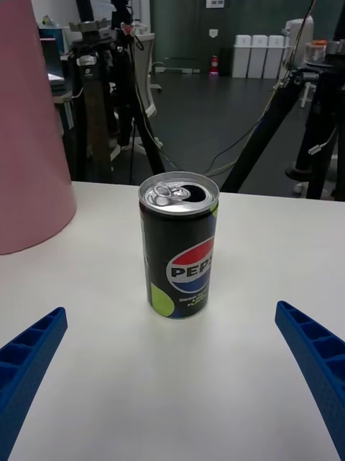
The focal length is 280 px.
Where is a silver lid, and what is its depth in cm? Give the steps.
Position in the image: (174, 192)
Endpoints: (139, 193), (218, 193)
Apparent span = 218 - 139 = 79 px
Physical span ≈ 5.1 cm
Depth = focal length × physical span / apparent span = 280 × 5.1 / 79 = 18.1 cm
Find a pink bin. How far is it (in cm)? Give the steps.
Position in the image: (36, 192)
Endpoints: (38, 35), (38, 243)
Apparent span = 243 - 35 = 208 px
Physical span ≈ 19.2 cm
Depth = focal length × physical span / apparent span = 280 × 19.2 / 208 = 25.8 cm
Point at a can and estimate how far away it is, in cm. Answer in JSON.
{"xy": [179, 221], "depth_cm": 16.6}
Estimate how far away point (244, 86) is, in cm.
524.1
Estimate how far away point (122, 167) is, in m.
2.357
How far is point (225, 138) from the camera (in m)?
3.033
